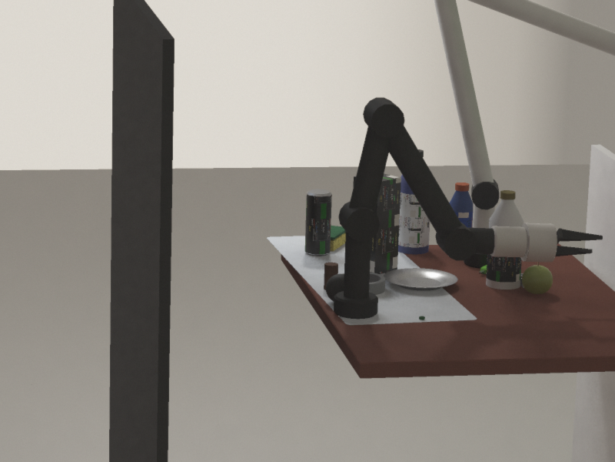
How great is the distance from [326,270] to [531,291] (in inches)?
16.14

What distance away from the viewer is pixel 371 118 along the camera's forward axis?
4.106m

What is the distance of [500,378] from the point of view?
6.395 metres

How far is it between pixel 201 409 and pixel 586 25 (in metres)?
1.995

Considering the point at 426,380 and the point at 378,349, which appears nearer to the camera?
the point at 378,349

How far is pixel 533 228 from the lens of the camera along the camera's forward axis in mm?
4246

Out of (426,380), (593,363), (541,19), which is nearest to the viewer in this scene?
(593,363)

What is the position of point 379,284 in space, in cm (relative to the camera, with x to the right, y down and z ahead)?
(14.2, 10.5, 436.2)

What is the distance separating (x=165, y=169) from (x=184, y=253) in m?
3.909

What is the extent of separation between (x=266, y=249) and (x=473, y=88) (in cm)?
329.3

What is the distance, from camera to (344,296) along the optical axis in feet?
13.829

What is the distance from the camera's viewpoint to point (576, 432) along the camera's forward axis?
4.929 metres

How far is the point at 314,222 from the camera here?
4620 millimetres

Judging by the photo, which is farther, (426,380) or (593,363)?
(426,380)

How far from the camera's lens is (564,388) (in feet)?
20.743

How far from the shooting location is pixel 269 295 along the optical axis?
7181 millimetres

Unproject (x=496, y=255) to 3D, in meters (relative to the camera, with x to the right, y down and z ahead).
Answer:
(0.364, 0.047, 4.247)
